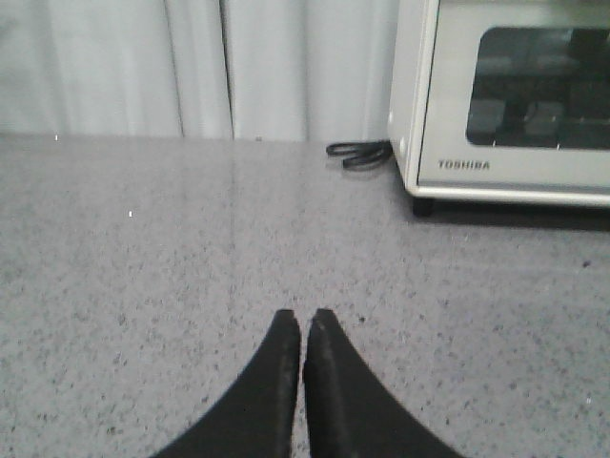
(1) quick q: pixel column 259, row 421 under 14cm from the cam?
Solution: Yep
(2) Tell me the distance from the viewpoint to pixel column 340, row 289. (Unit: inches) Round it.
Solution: Approx. 12in
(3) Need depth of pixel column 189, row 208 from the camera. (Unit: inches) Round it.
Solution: Approx. 17in
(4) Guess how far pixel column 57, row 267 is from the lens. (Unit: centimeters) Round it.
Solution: Approx. 34cm
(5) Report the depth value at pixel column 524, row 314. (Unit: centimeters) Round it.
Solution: Approx. 28cm
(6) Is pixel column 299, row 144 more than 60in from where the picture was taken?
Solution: Nope
